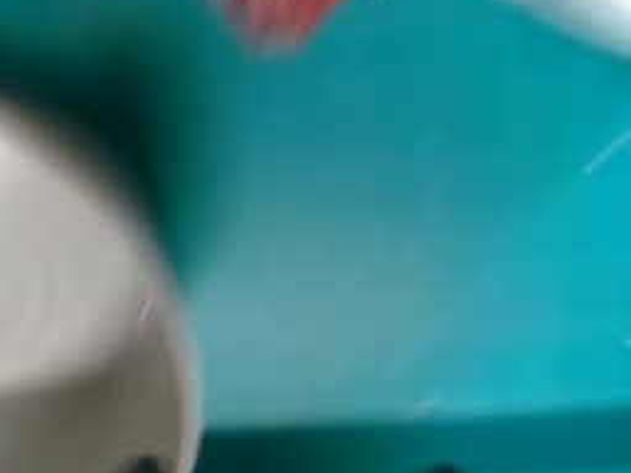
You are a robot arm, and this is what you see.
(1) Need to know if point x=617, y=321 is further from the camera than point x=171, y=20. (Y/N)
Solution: Y
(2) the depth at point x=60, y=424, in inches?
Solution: ~7.6 in
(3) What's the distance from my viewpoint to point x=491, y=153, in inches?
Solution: ~6.9 in
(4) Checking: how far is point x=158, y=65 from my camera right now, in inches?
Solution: ~6.5 in
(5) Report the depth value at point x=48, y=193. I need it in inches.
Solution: ~6.9 in
